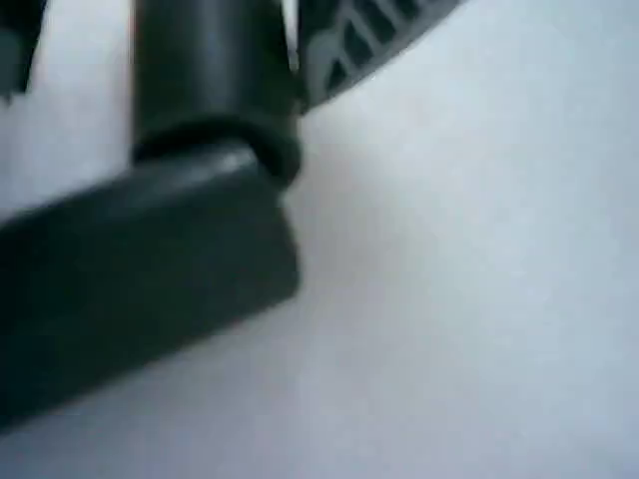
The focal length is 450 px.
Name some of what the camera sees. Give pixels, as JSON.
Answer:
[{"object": "black sleeve", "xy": [211, 81]}]

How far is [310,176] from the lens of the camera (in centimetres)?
13.0

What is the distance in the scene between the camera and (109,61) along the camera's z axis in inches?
4.64

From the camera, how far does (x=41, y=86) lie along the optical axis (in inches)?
4.80
